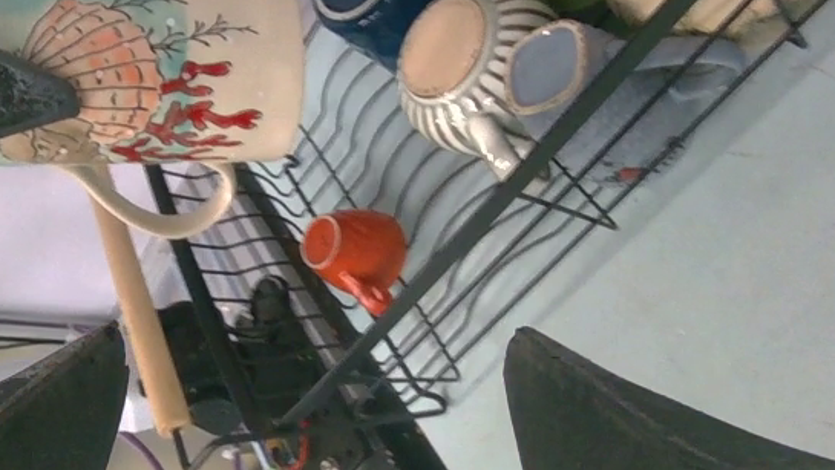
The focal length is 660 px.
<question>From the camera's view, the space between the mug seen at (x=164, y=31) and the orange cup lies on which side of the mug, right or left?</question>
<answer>Right.</answer>
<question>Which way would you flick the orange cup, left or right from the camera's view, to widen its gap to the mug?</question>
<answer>Right.</answer>
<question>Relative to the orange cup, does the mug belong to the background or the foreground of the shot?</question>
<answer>The foreground.</answer>
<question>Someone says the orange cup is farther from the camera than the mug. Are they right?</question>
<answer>Yes.</answer>
